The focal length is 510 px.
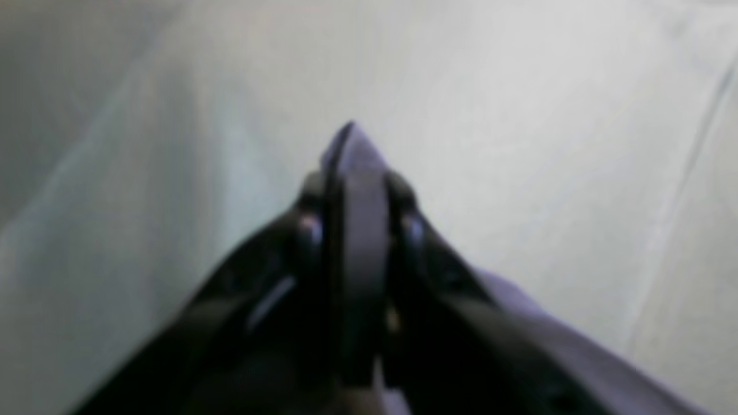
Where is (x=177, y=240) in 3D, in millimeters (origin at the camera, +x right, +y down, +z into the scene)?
(-76, 14, 201)

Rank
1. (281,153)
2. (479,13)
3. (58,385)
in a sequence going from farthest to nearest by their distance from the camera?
(479,13) → (281,153) → (58,385)

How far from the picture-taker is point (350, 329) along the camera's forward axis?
3.93 inches

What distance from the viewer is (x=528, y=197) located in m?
0.24

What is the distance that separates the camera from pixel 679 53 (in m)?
0.28

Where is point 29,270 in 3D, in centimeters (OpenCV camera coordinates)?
(-12.9, 2.4, 18.7)

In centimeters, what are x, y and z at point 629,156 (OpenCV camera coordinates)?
(12.5, -2.4, 25.4)

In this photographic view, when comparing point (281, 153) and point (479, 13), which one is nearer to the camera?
point (281, 153)

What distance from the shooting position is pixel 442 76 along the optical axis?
0.824 ft

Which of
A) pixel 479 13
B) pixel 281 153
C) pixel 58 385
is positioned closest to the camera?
pixel 58 385

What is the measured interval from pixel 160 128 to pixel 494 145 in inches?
5.85

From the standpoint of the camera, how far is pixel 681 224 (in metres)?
0.24

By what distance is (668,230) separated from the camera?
0.795ft

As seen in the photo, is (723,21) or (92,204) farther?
(723,21)

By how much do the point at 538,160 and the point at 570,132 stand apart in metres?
0.02

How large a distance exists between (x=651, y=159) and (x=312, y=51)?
17.0 cm

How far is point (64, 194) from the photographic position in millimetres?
200

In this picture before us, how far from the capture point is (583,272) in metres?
0.23

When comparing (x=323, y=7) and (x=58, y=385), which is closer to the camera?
(x=58, y=385)

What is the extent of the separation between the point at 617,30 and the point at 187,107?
223mm

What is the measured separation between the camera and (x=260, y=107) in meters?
0.23

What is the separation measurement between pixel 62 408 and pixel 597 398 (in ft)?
0.59

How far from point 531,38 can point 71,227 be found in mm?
232
